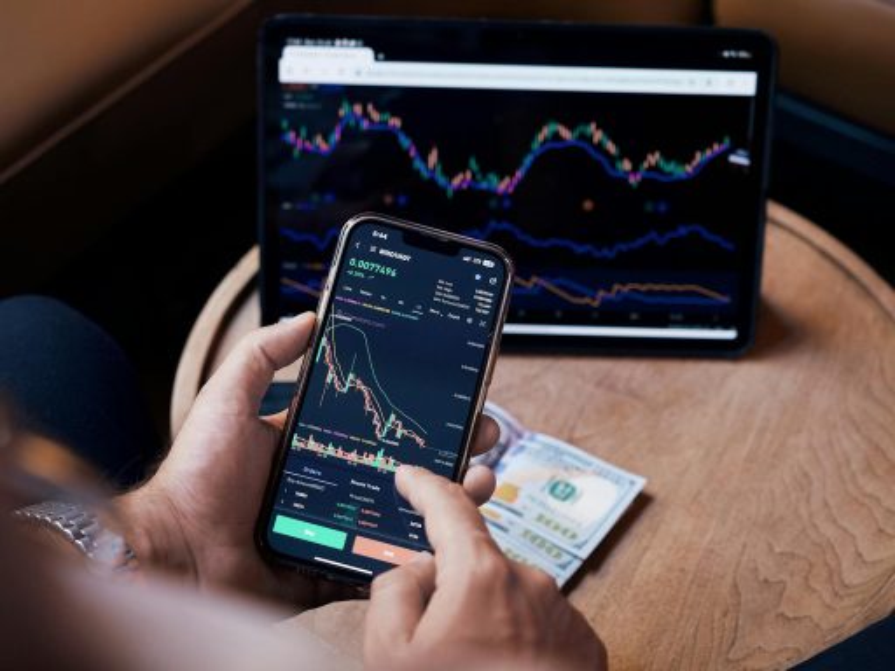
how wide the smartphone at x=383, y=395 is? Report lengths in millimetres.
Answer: 80 mm.
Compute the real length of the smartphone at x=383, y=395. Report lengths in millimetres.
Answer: 162 mm.
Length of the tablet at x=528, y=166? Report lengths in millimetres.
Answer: 254 mm.
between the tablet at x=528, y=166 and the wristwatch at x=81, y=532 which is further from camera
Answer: The tablet.
